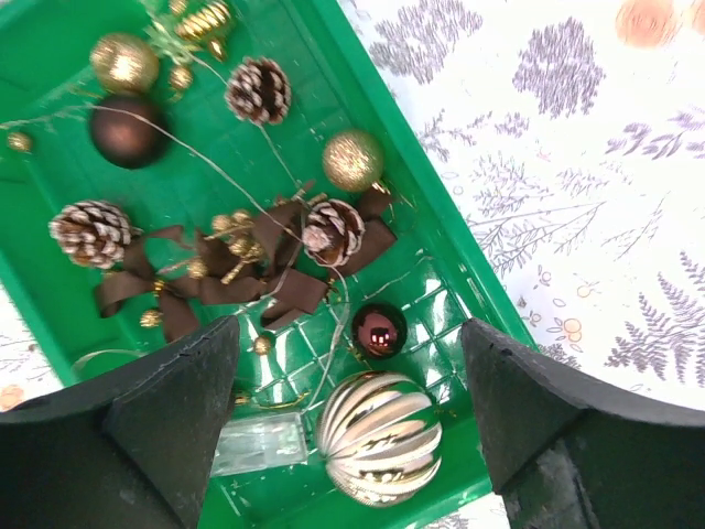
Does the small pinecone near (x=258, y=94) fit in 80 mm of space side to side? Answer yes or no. Yes.
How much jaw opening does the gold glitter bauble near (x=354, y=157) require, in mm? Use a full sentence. The gold glitter bauble near (x=354, y=157) measures 35 mm across.
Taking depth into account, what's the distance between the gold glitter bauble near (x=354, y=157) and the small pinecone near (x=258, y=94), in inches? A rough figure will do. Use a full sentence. In the real scene, the gold glitter bauble near (x=354, y=157) and the small pinecone near (x=258, y=94) are separated by 3 in, point to point.
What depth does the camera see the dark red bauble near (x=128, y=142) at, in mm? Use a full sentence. The camera is separated from the dark red bauble near (x=128, y=142) by 258 mm.
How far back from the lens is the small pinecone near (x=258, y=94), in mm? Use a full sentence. The range from the camera to the small pinecone near (x=258, y=94) is 255 mm.
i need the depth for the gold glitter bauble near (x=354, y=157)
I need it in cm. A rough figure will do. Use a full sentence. The gold glitter bauble near (x=354, y=157) has a depth from the camera of 25 cm.
